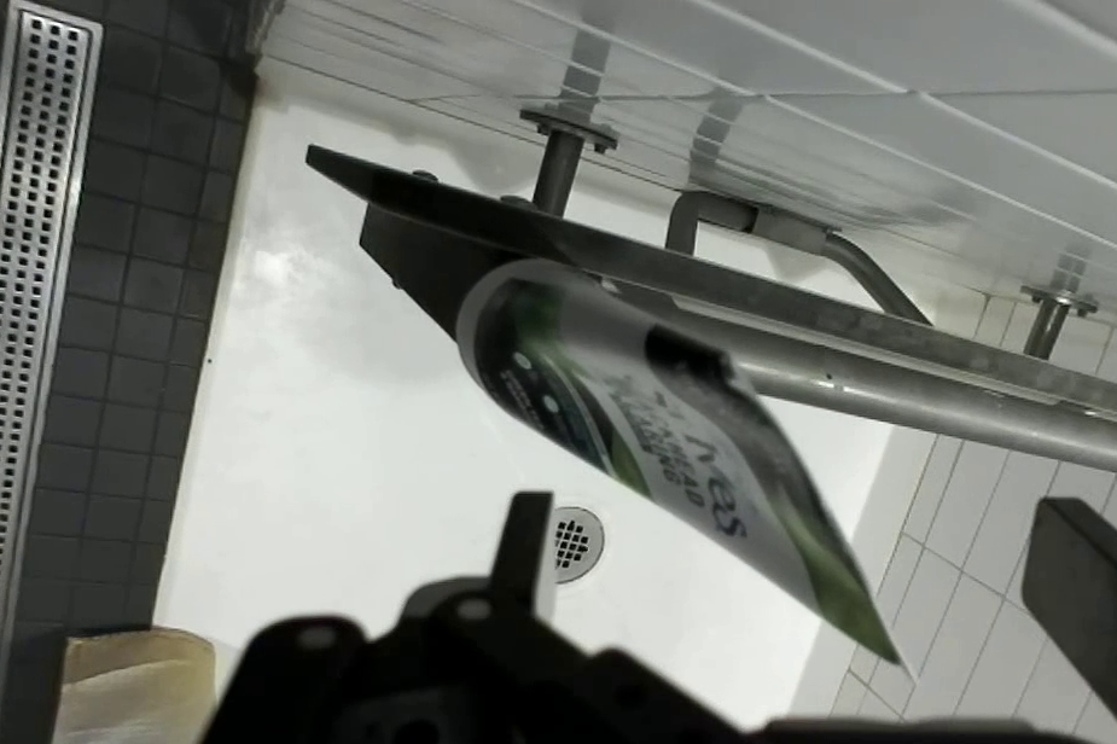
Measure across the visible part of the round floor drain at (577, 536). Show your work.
Real span: about 10.9 cm
Edge pixels: (577, 507), (577, 579)
Span in the image = 579 - 507 = 72 px
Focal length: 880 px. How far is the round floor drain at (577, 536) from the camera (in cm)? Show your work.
Distance = focal length * real span / span in the image = 880 * 10.9 / 72 = 133.2 cm
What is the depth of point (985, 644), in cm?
118.9
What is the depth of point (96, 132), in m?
0.87
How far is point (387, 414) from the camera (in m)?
1.08
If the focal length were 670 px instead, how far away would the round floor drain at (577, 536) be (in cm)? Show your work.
Distance = focal length * real span / span in the image = 670 * 10.9 / 72 = 101.4 cm
